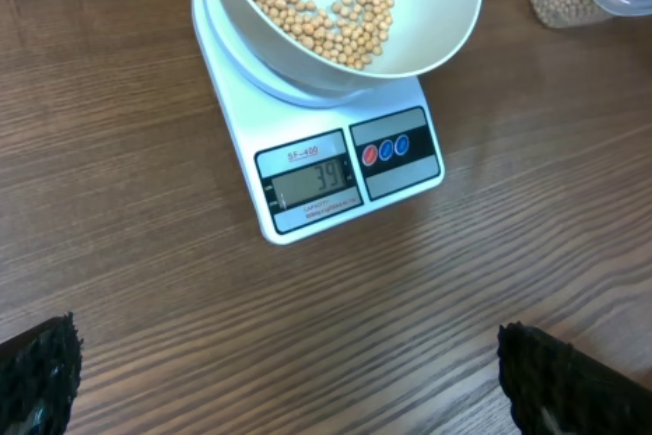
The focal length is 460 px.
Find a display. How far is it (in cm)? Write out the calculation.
Location: (319, 178)
Edge pixels: (275, 195), (342, 172)
Size in the image = √((342 - 275)² + (195 - 172)²) = 71 px
Actual size ≈ 4.9 cm
Distance from the camera = focal length · actual size / size in the image = 460 · 4.9 / 71 = 31.7 cm
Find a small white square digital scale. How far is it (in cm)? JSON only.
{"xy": [342, 160], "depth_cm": 31.0}
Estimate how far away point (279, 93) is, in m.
0.28
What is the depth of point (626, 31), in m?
0.48
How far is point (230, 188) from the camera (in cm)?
29.9
